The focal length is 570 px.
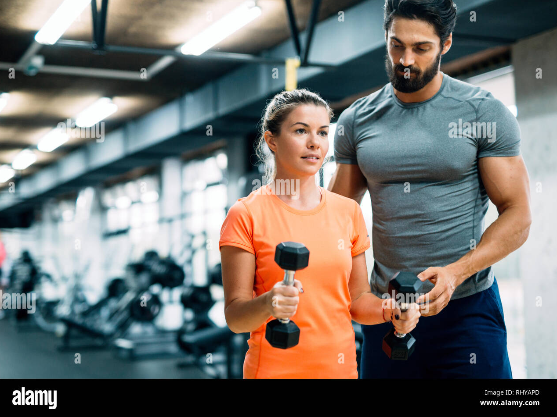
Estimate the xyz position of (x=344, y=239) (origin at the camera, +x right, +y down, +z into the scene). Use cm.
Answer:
(15, 7, 130)

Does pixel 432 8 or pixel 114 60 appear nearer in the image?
pixel 432 8

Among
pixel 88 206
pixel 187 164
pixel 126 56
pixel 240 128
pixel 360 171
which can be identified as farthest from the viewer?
pixel 88 206

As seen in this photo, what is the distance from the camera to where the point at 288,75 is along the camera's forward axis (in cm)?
368

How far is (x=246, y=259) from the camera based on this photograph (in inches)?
48.3

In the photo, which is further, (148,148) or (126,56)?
(148,148)

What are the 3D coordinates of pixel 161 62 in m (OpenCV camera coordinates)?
(-1.30, -1.62, 6.31)

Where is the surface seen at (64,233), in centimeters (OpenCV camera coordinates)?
(-555, 66, 1475)

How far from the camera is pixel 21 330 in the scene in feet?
32.0

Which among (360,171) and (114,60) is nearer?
(360,171)

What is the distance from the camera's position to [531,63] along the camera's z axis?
4.27 m

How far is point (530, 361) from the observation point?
4.25m

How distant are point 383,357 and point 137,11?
4.27 meters

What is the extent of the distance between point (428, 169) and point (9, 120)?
8.49m

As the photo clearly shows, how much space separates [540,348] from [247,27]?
12.2ft

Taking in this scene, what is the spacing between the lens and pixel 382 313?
128cm

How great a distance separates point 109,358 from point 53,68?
3.37 m

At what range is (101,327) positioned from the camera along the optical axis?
27.1 feet

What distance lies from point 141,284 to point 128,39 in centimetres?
292

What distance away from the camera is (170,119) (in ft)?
26.2

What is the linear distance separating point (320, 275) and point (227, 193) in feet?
24.0

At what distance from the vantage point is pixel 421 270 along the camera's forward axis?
5.05 ft

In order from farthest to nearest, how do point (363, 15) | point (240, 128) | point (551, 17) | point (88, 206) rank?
point (88, 206) → point (240, 128) → point (363, 15) → point (551, 17)
